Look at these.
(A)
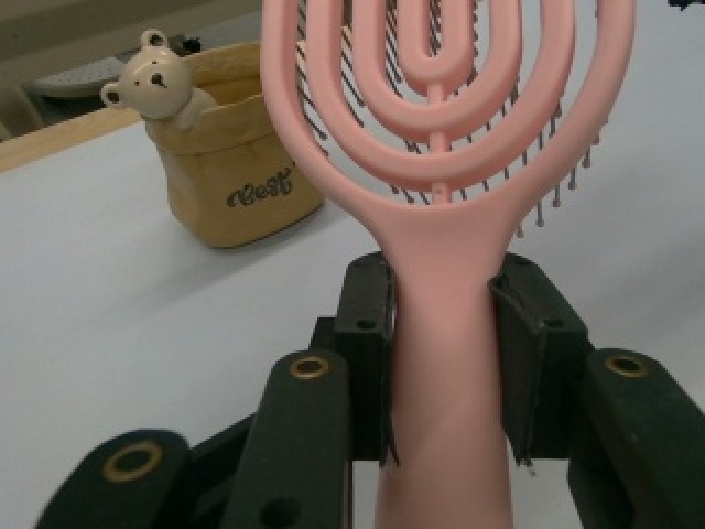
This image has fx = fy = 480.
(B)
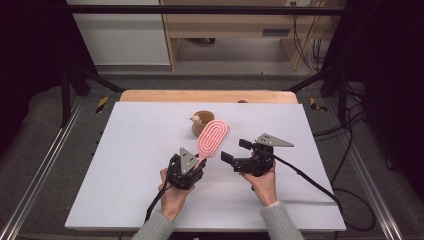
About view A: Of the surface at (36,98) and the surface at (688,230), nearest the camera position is the surface at (688,230).
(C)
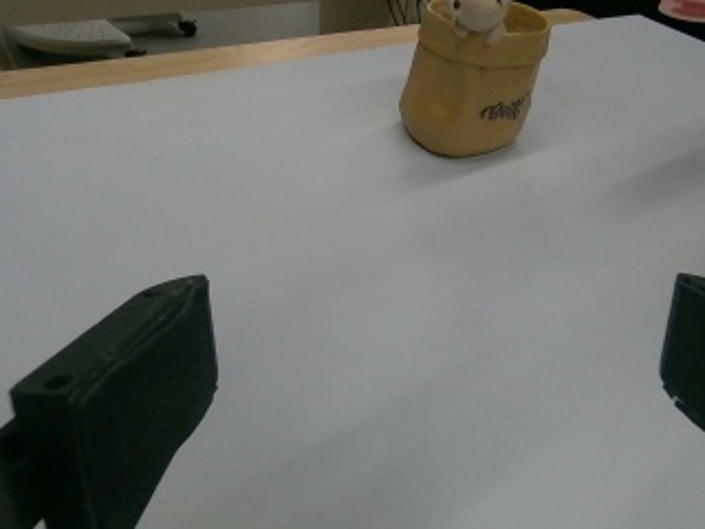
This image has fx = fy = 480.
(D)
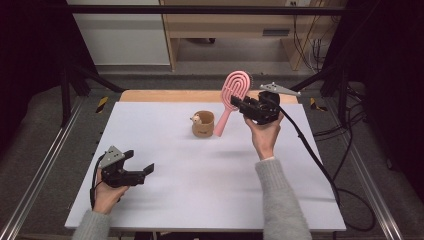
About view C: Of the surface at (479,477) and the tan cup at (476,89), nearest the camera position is the surface at (479,477).
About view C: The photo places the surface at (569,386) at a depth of 186 mm.
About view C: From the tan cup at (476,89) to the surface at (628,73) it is 261 mm.
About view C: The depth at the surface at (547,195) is 282 mm.
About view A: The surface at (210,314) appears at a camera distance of 233 mm.
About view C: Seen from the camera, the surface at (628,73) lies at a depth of 432 mm.
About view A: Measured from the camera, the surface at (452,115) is 77 mm away.
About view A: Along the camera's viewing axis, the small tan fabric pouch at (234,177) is 228 mm out.
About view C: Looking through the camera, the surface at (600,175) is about 302 mm away.
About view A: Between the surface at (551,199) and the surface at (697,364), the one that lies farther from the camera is the surface at (551,199).
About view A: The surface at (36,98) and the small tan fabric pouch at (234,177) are 1913 mm apart.
